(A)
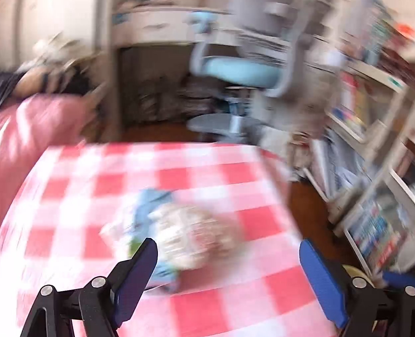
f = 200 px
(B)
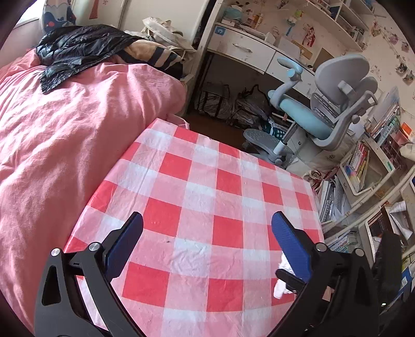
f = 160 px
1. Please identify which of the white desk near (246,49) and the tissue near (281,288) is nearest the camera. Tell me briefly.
The tissue sits closer.
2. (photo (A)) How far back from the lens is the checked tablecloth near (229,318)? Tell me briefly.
17.1 cm from the camera.
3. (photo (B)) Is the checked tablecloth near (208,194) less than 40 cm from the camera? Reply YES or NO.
YES
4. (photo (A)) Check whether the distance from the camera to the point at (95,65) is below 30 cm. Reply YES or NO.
NO
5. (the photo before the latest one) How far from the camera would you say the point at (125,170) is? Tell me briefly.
Estimated at 34.0 cm.
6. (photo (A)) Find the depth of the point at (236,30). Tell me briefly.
Roughly 90.0 cm from the viewpoint.
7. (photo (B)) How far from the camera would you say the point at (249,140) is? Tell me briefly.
96.5 cm from the camera.
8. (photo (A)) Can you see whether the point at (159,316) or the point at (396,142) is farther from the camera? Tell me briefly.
The farther one is the point at (396,142).
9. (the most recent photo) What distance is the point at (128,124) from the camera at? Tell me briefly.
It's about 30.6 cm away.
